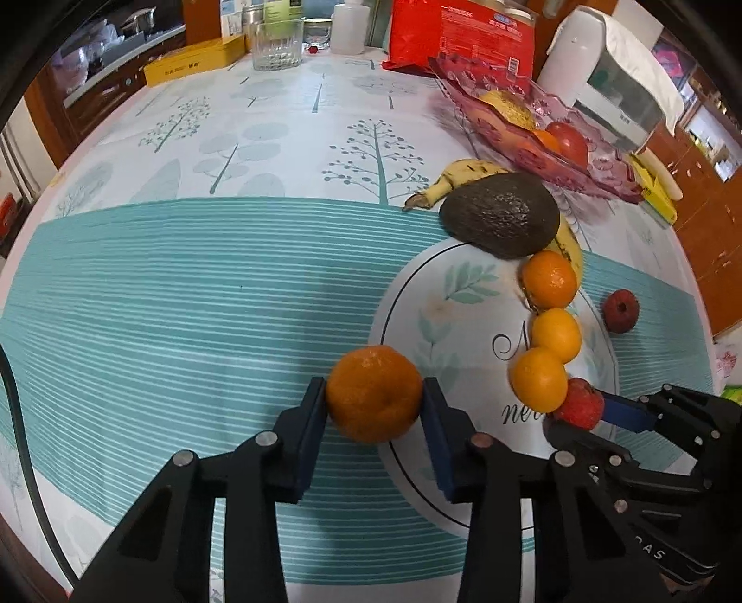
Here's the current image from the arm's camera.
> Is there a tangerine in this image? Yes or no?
yes
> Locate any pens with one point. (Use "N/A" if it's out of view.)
N/A
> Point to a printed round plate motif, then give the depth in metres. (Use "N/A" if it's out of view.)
[455, 324], 0.158m
